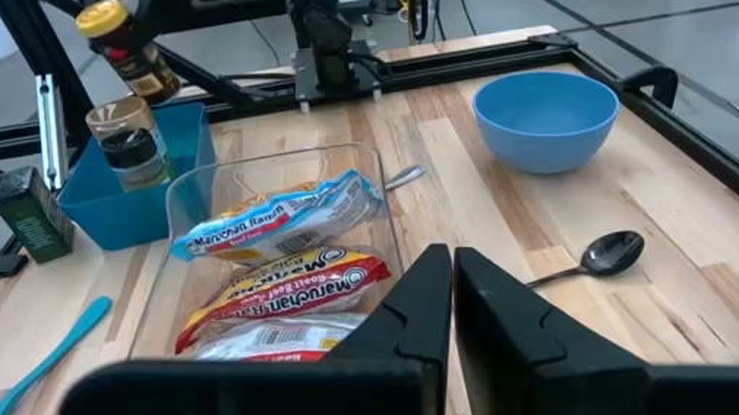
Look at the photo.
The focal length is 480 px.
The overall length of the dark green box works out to 9.6 centimeters.
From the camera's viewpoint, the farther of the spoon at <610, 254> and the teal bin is the teal bin.
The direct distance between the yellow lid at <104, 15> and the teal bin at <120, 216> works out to 20.1 centimeters.
